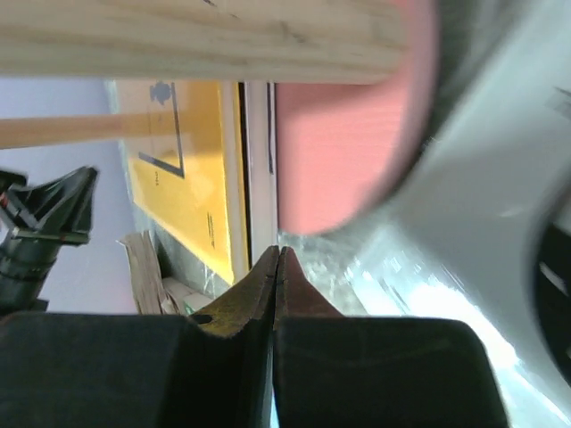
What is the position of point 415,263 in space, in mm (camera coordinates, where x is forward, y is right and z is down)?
(144, 51, 21)

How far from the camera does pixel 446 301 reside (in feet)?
0.439

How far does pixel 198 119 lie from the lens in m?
0.186

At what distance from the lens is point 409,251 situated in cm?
14.6

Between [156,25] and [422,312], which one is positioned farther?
[422,312]

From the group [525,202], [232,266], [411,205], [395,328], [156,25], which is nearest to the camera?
[395,328]

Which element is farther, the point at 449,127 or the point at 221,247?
the point at 221,247

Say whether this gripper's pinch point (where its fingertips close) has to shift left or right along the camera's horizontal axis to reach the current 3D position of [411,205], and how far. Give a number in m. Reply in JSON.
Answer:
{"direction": "right", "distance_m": 0.054}

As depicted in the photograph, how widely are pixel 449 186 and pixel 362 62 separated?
0.054 meters

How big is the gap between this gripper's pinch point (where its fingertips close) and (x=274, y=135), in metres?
0.079

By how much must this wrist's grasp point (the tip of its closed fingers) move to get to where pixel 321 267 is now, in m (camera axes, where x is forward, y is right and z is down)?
(0.092, 0.025, 0.020)

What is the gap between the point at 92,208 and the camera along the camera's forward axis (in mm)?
408

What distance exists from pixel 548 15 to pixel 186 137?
6.62 inches

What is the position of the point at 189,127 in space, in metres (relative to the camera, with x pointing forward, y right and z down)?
(0.193, -0.057, -0.047)

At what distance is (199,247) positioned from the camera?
22.4 cm

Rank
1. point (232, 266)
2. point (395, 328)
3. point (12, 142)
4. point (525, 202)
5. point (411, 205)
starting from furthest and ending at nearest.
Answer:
point (12, 142) > point (232, 266) > point (411, 205) > point (525, 202) > point (395, 328)

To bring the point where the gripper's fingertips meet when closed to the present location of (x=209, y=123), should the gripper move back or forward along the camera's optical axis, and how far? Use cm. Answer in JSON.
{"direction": "forward", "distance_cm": 3.0}

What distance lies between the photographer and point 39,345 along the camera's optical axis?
1.26 inches

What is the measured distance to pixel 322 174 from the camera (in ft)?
0.583

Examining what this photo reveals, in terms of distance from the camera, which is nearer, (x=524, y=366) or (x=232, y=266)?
(x=524, y=366)

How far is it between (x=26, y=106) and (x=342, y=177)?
0.710 m

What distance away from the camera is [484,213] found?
0.118 m

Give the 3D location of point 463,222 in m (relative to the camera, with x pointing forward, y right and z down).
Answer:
(0.125, 0.061, 0.004)

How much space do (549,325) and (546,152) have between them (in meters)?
0.053

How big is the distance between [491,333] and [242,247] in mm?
130

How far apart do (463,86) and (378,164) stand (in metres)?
0.043

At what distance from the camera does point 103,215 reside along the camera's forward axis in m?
0.711
